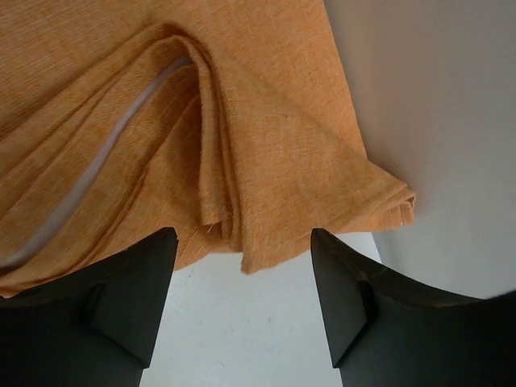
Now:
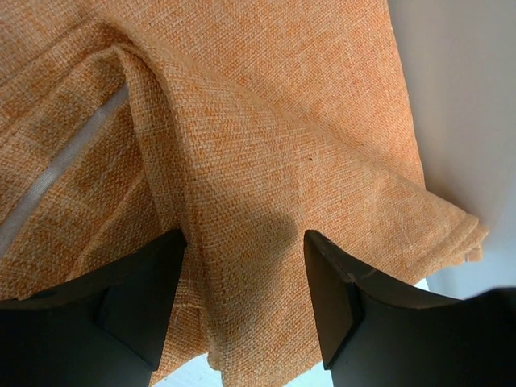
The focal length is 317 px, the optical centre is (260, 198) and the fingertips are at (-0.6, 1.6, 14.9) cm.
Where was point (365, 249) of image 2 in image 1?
[326, 189]
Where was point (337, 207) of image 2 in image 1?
[305, 155]
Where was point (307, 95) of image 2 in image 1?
[280, 84]
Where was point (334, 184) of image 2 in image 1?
[301, 139]
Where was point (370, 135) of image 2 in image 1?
[324, 118]
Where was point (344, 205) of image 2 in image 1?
[309, 155]
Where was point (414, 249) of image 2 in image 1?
[360, 193]
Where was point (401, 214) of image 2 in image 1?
[349, 170]
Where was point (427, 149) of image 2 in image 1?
[366, 134]
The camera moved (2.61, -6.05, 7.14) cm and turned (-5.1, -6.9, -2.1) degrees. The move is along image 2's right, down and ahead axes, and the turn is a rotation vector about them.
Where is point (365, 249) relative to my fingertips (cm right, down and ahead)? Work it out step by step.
In image 1: (326, 189)
Lens distortion: small
Without the rotation = (326, 189) rotated by (5.1, 6.9, 2.1) degrees = (368, 163)
Parallax in y = 163 - 249 = -86 px
Pixels from centre = 163 - 198 = -35 px
Depth = (focal length * move down - pixels from centre * move ahead) / parallax = (317 * (-6.05) - (-35) * 7.14) / (-86) = (-1917.85 - (-249.9)) / (-86) = -1667.95 / (-86) = 19.4 cm
Right of the camera = (x - centre x) * depth / focal length = (365 - 260) * 19.4 / 317 = 6.4 cm
Down from the camera = (y - centre y) * depth / focal length = (249 - 198) * 19.4 / 317 = 3.1 cm
From the fingertips = (right, down, depth) - fingertips = (6.4, 3.1, 19.4) - (-0.6, 1.6, 14.9) = (7.0, 1.5, 4.5) cm
If I closed now, would that point be between the fingertips? no
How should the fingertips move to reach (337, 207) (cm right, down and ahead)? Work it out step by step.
In image 1: (305, 155)
Lens distortion: small
Without the rotation = (305, 155) rotated by (5.1, 6.9, 2.1) degrees = (348, 127)
Parallax in y = 127 - 207 = -80 px
Pixels from centre = 127 - 198 = -71 px
Depth = (focal length * move down - pixels from centre * move ahead) / parallax = (317 * (-6.05) - (-71) * 7.14) / (-80) = (-1917.85 - (-506.94)) / (-80) = -1410.91 / (-80) = 17.6 cm
Right of the camera = (x - centre x) * depth / focal length = (337 - 260) * 17.6 / 317 = 4.3 cm
Down from the camera = (y - centre y) * depth / focal length = (207 - 198) * 17.6 / 317 = 0.5 cm
From the fingertips = (right, down, depth) - fingertips = (4.3, 0.5, 17.6) - (-0.6, 1.6, 14.9) = (4.9, -1.1, 2.7) cm
If I closed now, would that point be between the fingertips? no
